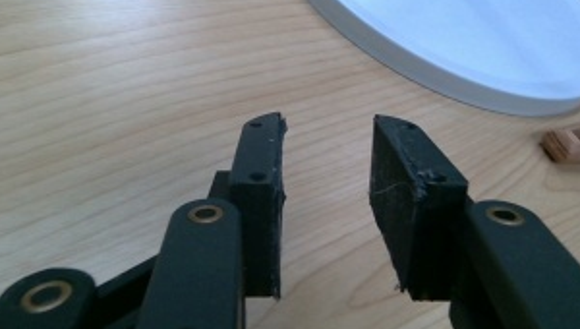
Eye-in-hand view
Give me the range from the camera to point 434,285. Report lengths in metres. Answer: 0.083 metres
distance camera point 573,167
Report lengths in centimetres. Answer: 18.9 centimetres
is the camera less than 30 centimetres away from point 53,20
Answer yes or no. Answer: Yes
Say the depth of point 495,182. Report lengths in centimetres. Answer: 16.8 centimetres
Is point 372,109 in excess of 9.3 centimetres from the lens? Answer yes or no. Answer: Yes
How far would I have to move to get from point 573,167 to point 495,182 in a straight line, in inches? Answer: 2.0 inches
